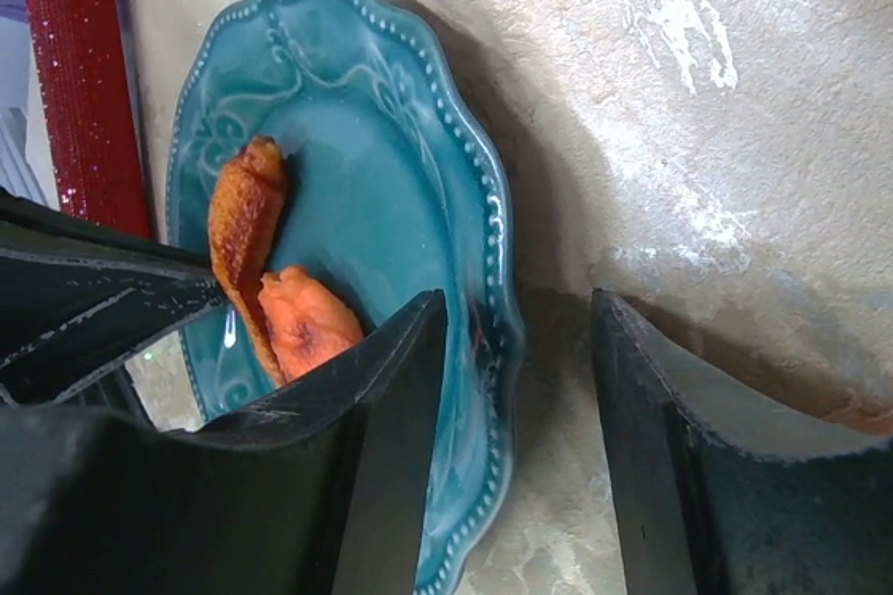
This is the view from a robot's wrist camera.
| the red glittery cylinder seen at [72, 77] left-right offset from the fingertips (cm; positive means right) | -22.7 |
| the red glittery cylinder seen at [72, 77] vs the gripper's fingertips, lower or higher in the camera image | higher |
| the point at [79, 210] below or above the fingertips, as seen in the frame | above |
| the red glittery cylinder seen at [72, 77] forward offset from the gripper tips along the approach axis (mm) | 178 |
